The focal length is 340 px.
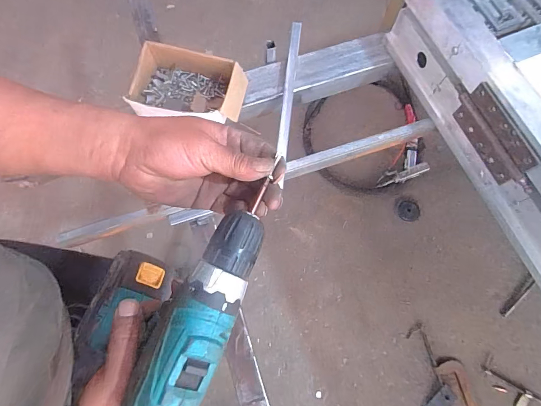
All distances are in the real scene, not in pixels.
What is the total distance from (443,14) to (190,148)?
21.48 inches

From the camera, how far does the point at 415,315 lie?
4.413ft

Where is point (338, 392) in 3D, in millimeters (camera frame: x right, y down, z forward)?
(257, 717, 1276)

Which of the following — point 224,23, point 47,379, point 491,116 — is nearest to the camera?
point 47,379

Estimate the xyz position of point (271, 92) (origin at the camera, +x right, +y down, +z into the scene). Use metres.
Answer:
(0.002, -0.223, 0.680)

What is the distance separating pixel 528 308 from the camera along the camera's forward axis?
4.432 feet

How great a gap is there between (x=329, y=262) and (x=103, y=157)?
1221 mm

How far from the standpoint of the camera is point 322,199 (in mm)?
1466

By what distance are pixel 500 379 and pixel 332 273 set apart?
731mm

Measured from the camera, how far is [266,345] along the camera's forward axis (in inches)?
51.94

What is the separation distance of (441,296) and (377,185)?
525 millimetres

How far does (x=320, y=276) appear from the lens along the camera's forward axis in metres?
1.392

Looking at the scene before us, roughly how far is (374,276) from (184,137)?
1271mm

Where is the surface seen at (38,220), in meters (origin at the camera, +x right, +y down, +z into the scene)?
(-1.022, 0.076, 1.482)

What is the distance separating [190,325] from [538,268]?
1.981 ft

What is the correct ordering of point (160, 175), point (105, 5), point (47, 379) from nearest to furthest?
point (160, 175), point (47, 379), point (105, 5)

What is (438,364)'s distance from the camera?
1289 mm

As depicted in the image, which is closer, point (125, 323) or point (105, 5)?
point (125, 323)

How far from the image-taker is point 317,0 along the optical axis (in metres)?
1.926

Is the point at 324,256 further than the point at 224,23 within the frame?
No

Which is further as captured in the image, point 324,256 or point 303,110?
point 303,110

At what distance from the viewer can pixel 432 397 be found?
4.052 feet

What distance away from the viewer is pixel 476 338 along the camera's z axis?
1.325 metres
